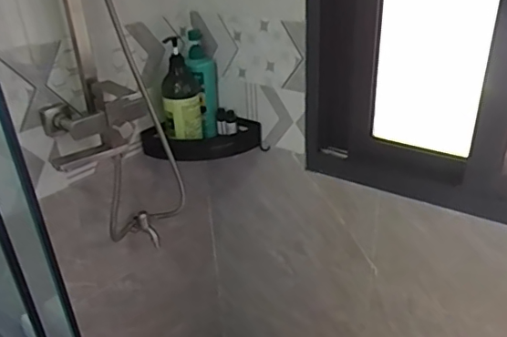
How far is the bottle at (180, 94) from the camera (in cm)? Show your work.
Opposite edges: (176, 36), (184, 140)
Real span ≈ 25.7 cm
Apparent span = sqrt((184 - 176)^2 + (140 - 36)^2) = 104 px
Focal length ≈ 510 px
Distance = focal length * real span / apparent span = 510 * 25.7 / 104 = 126.0 cm
